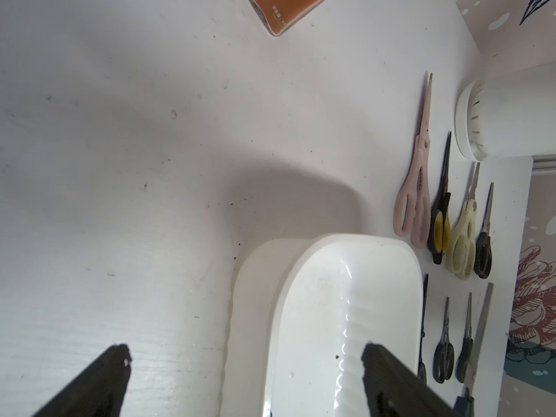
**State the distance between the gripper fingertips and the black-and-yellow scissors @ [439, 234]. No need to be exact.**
Roughly 37 cm

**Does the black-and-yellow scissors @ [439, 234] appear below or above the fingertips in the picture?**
Above

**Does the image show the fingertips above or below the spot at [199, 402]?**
Above

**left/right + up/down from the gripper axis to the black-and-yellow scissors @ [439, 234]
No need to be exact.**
Right: 27 cm, then down: 10 cm

